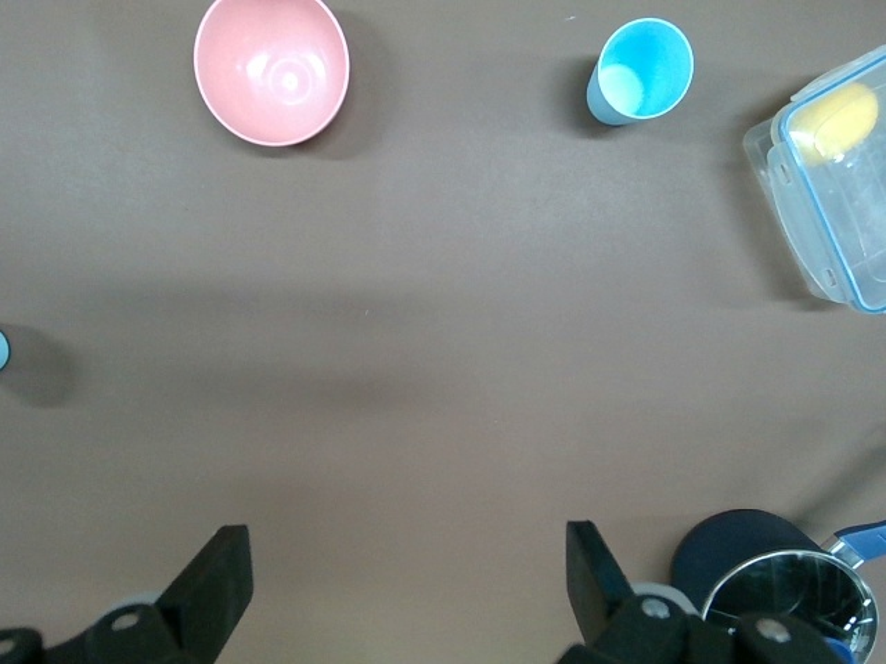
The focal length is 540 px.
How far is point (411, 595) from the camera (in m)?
0.61
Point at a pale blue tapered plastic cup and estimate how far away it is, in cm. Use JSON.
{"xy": [641, 76], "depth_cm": 48.7}
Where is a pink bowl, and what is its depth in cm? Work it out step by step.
Location: (272, 65)
Edges: (195, 73), (348, 73)
Span in the image = 348 - 195 = 153 px
True span ~ 13.1 cm
Depth = focal length * true span / span in the image = 540 * 13.1 / 153 = 46.2 cm
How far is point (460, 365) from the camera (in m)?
0.56
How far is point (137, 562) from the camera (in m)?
0.61
